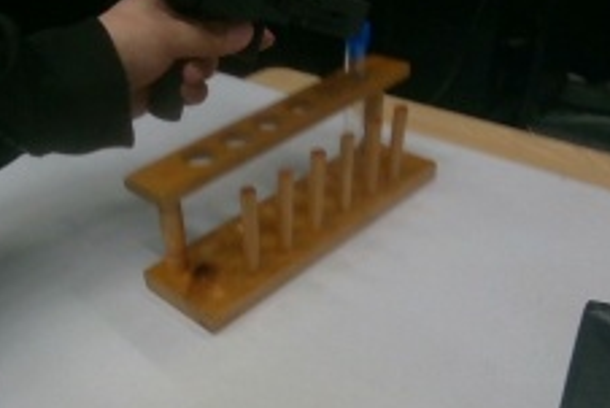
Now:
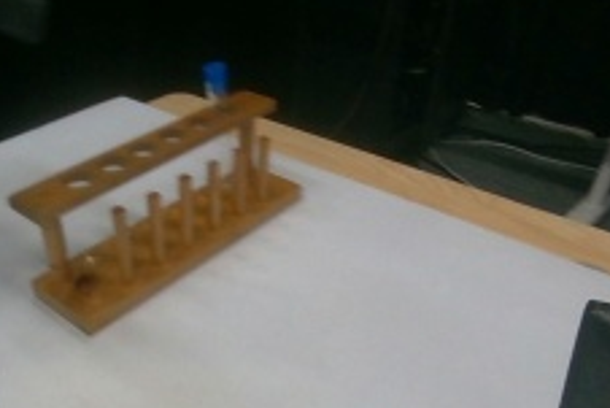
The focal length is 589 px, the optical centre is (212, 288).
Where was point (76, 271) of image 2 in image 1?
[194, 260]
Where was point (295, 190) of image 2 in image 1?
[429, 167]
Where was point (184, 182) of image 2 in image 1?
[315, 158]
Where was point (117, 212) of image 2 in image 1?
[246, 192]
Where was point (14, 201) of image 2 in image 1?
[131, 181]
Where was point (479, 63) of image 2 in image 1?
[583, 31]
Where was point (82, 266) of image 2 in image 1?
[200, 254]
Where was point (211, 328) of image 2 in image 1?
[352, 324]
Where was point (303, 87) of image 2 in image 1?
hidden
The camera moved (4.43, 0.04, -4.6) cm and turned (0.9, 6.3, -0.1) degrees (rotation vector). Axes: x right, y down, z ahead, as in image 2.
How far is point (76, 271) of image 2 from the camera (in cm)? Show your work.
Same point in image 1: (194, 260)
Lens distortion: small
Corrected for the turn = (194, 260) rotated by (-0.9, -6.3, 0.1) degrees = (129, 269)
Disparity in x = 129 - 76 = 53 px
Pixels from centre = 129 - 212 = -83 px
Depth = (focal length * move right - pixels from centre * move ahead) / disparity = (589 * 4.43 - (-83) * (-4.6)) / 53 = (2609.27 - 381.8) / 53 = 2227.47 / 53 = 42.0 cm
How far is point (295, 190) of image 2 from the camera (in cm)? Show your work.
Same point in image 1: (429, 167)
Lens distortion: small
Corrected for the turn = (429, 167) rotated by (-0.9, -6.3, 0.1) degrees = (358, 181)
Disparity in x = 358 - 295 = 63 px
Pixels from centre = 358 - 212 = 146 px
Depth = (focal length * move right - pixels from centre * move ahead) / disparity = (589 * 4.43 - 146 * (-4.6)) / 63 = (2609.27 - (-671.6)) / 63 = 3280.87 / 63 = 52.1 cm
